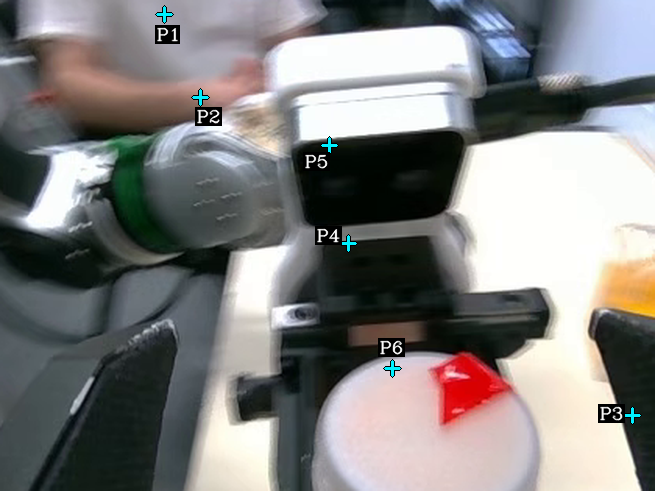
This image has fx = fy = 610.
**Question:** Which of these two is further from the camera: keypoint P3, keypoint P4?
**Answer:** keypoint P4

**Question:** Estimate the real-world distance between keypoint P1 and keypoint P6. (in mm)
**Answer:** 959 mm

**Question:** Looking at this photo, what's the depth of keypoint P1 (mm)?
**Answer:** 951 mm

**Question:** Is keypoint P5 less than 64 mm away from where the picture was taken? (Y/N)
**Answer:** N

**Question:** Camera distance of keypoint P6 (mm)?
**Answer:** 105 mm

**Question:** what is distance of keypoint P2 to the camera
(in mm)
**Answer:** 873 mm

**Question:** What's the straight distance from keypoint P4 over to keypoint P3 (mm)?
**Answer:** 86 mm

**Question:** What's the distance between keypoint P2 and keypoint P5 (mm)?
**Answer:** 788 mm

